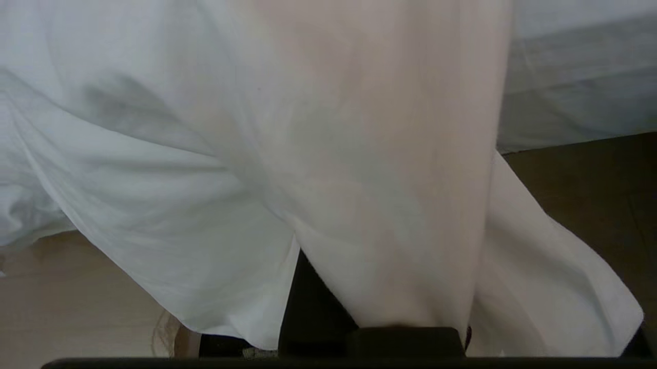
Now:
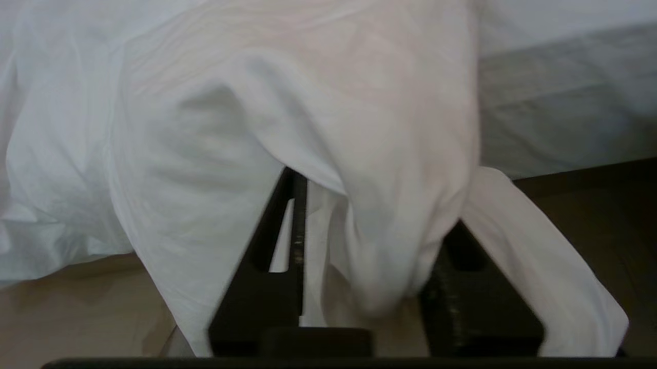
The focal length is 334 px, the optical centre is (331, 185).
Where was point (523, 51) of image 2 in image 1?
[594, 27]
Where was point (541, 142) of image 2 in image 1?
[585, 117]
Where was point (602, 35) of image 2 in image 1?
out of view
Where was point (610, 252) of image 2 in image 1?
[621, 201]
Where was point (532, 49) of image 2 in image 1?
[605, 24]
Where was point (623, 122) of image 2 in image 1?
out of view
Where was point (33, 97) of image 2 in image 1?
out of view
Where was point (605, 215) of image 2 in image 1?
[622, 163]
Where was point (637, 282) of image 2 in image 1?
[643, 230]
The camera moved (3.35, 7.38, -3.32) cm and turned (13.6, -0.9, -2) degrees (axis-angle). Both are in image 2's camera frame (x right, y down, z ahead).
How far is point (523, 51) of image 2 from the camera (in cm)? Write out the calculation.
Same point in image 1: (594, 27)
Lens distortion: small
With the camera's turn undone = (594, 27) rotated by (-13.6, 0.9, 2) degrees = (586, 123)
Shift in y = 123 - 51 = 72 px
Pixels from centre = 123 - 185 = -62 px
Depth = (focal length · move down - pixels from centre · move ahead) / shift = (334 · 7.38 - (-62) · (-3.32)) / 72 = (2464.92 - 205.84) / 72 = 2259.08 / 72 = 31.4 cm
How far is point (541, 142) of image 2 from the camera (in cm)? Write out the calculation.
Same point in image 1: (585, 117)
Lens distortion: small
With the camera's turn undone = (585, 117) rotated by (-13.6, 0.9, 2) degrees = (590, 206)
Shift in y = 206 - 142 = 64 px
Pixels from centre = 206 - 185 = 21 px
Depth = (focal length · move down - pixels from centre · move ahead) / shift = (334 · 7.38 - 21 · (-3.32)) / 64 = (2464.92 - (-69.72)) / 64 = 2534.64 / 64 = 39.6 cm
